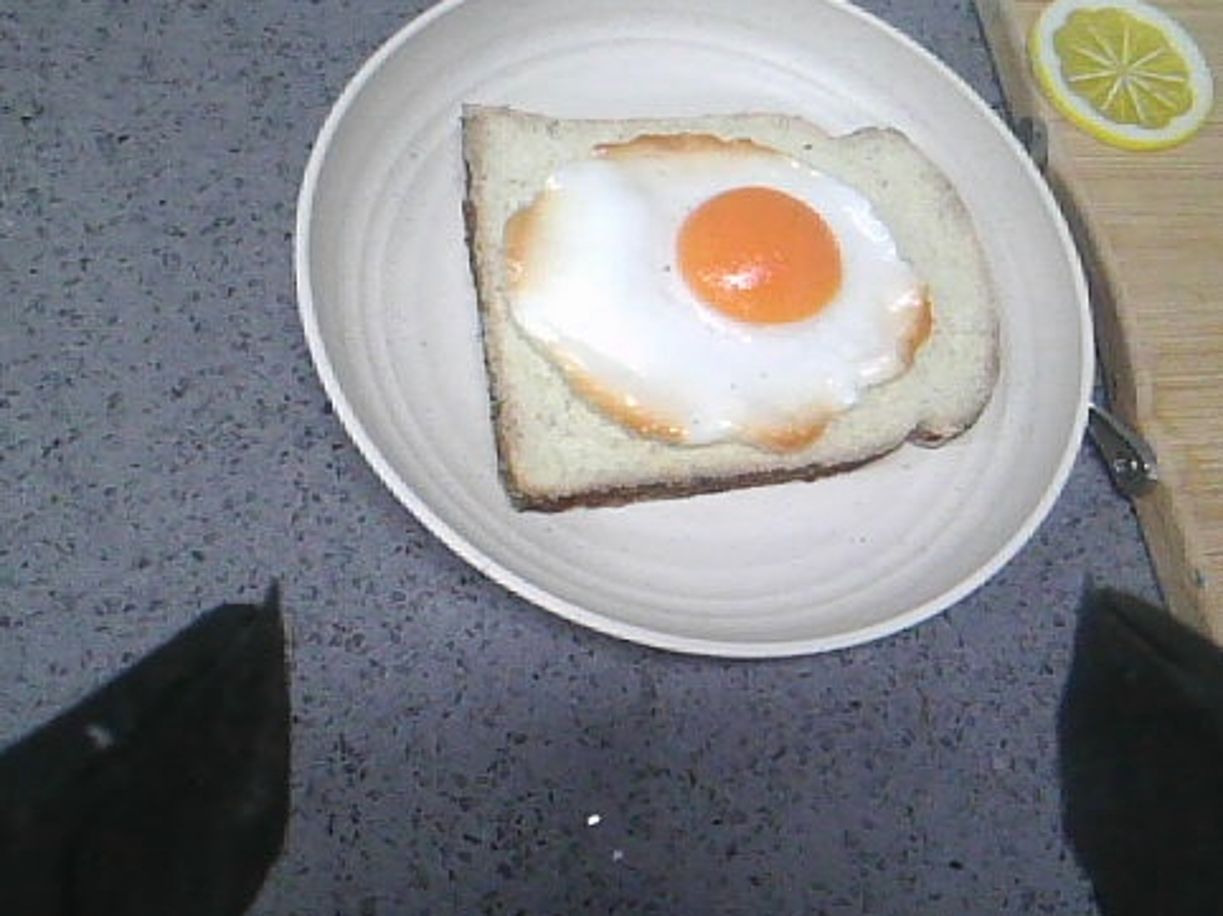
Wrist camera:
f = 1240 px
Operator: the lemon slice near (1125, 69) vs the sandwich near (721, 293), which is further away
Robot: the lemon slice
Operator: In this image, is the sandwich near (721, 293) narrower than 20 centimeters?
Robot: yes
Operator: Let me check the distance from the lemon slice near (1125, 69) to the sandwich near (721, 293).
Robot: roughly 168 millimeters
